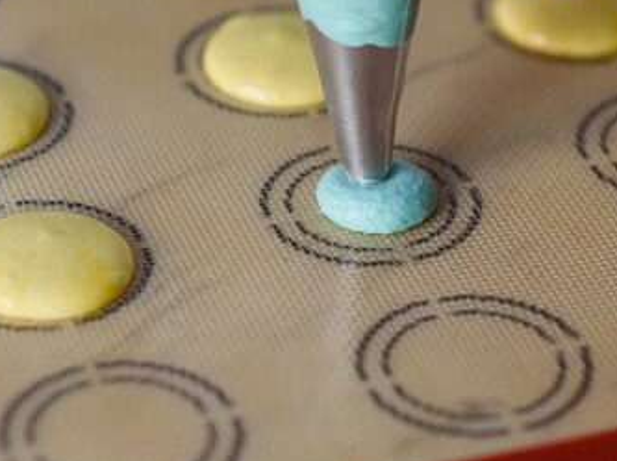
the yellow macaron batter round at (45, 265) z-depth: 576mm
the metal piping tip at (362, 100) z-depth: 579mm
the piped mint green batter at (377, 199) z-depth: 593mm
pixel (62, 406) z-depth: 548mm
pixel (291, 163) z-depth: 617mm
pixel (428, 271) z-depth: 583mm
